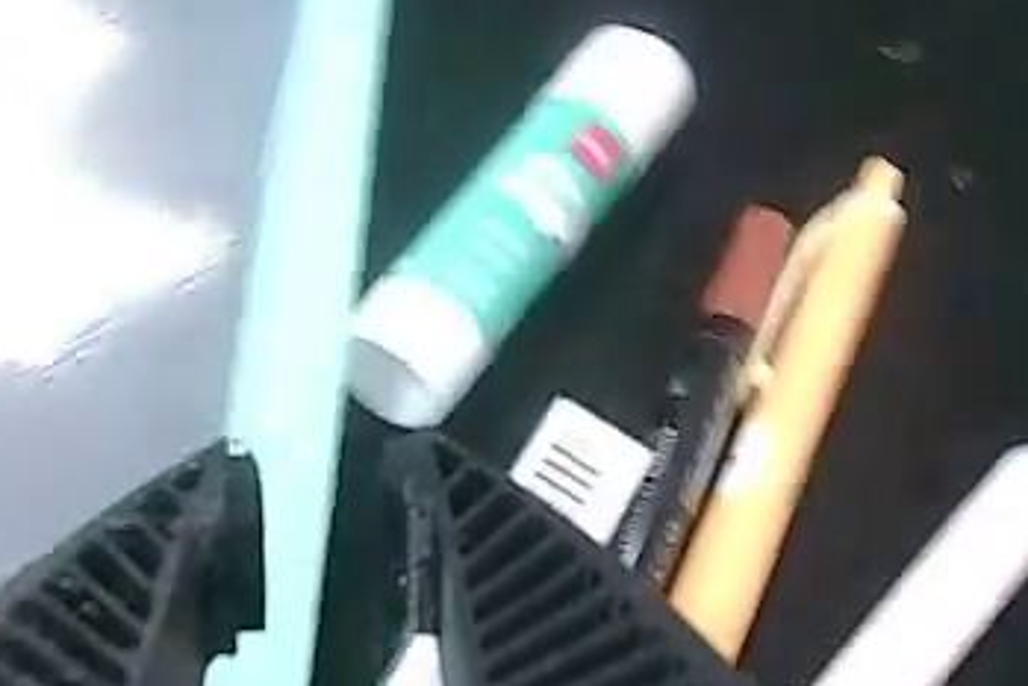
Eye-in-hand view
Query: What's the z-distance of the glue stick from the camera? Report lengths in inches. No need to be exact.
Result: 8 inches
